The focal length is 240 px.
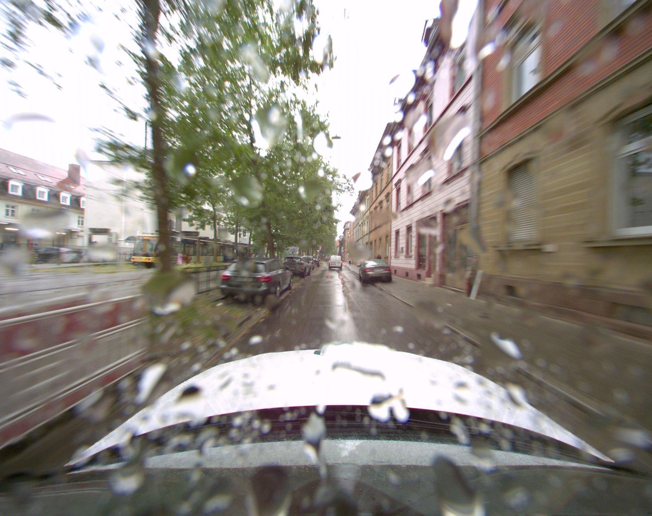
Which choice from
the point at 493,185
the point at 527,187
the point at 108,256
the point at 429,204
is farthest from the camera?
the point at 108,256

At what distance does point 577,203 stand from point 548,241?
3.09 feet

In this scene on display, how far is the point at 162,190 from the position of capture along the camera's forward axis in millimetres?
4834

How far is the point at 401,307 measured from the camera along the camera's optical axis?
739 cm

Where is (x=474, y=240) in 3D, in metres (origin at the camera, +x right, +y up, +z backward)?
(4.93, 0.55, -8.37)

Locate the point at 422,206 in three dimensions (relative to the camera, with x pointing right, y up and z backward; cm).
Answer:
(509, 274, -1350)

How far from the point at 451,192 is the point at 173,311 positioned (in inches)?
412

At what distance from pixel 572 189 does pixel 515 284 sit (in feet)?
8.37

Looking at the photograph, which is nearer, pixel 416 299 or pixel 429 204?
pixel 416 299

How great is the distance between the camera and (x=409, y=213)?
51.5ft

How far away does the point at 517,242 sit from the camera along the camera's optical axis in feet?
22.4

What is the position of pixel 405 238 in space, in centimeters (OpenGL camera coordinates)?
(505, 116, -1648)

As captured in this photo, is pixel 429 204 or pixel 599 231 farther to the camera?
pixel 429 204

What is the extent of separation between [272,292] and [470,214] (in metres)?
7.27

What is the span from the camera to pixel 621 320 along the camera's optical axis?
13.6ft

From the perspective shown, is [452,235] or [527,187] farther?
[452,235]

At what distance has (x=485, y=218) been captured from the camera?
7903 millimetres

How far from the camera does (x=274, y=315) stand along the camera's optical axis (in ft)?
23.7

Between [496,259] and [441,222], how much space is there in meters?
4.17

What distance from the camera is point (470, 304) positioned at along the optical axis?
23.7ft

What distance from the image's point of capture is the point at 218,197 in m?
6.35

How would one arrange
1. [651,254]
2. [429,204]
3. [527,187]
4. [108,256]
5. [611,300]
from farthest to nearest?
[108,256]
[429,204]
[527,187]
[611,300]
[651,254]

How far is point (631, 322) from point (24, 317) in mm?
7774
